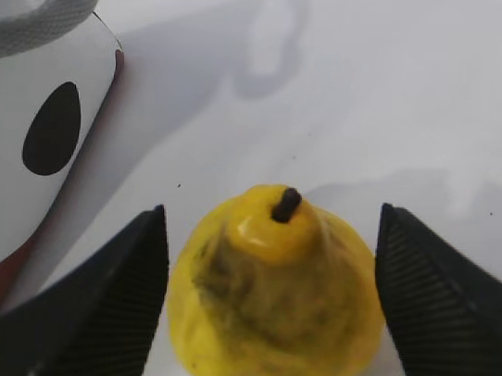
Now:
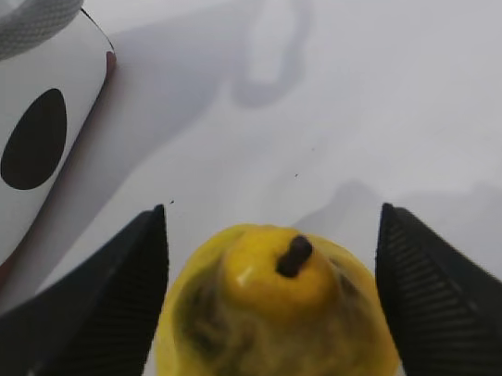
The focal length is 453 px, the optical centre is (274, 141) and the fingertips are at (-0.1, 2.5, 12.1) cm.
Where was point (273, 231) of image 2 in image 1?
[268, 186]
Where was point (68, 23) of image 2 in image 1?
[85, 16]
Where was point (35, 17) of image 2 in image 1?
[59, 10]
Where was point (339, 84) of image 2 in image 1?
[333, 76]
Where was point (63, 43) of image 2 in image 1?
[76, 40]
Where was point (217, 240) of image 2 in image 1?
[219, 209]
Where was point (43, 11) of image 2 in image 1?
[66, 6]
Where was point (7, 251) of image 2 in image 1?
[24, 238]
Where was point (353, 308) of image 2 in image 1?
[340, 256]
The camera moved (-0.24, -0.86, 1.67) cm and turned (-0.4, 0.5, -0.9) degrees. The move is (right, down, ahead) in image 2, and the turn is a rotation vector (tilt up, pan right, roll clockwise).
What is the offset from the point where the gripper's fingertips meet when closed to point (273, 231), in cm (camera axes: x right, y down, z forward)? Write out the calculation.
Same point in image 1: (268, 186)
Lens distortion: small
With the camera's turn undone = (268, 186) rotated by (0.4, -0.5, 0.9) degrees = (263, 183)
Shift in y = 183 - 231 = -48 px
Pixels from centre = 183 - 141 = 42 px
Depth = (focal length * move down - pixels from centre * move ahead) / shift = (453 * (-0.86) - 42 * 1.67) / (-48) = (-389.58 - 70.14) / (-48) = -459.72 / (-48) = 9.6 cm
Right of the camera = (x - centre x) * depth / focal length = (273 - 274) * 9.6 / 453 = 0.0 cm
Down from the camera = (y - centre y) * depth / focal length = (231 - 141) * 9.6 / 453 = 1.9 cm
From the fingertips = (right, down, depth) - fingertips = (0.0, 1.9, 9.6) - (-0.1, 2.5, 12.1) = (0.1, -0.6, -2.5) cm
Is that point where the fingertips would close? maybe
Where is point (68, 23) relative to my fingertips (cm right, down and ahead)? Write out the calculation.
Same point in image 1: (85, 16)
Lens distortion: small
With the camera's turn undone = (85, 16) rotated by (0.4, -0.5, 0.9) degrees = (82, 9)
Shift in x = 82 - 68 = 14 px
Pixels from centre = 82 - 274 = -192 px
Depth = (focal length * move right - pixels from centre * move ahead) / shift = (453 * (-0.24) - (-192) * 1.67) / 14 = (-108.72 - (-320.64)) / 14 = 211.92 / 14 = 15.1 cm
Right of the camera = (x - centre x) * depth / focal length = (68 - 274) * 15.1 / 453 = -6.9 cm
Down from the camera = (y - centre y) * depth / focal length = (23 - 141) * 15.1 / 453 = -3.9 cm
From the fingertips = (right, down, depth) - fingertips = (-6.9, -3.9, 15.1) - (-0.1, 2.5, 12.1) = (-6.8, -6.4, 3.0) cm
Is that point where the fingertips would close? no
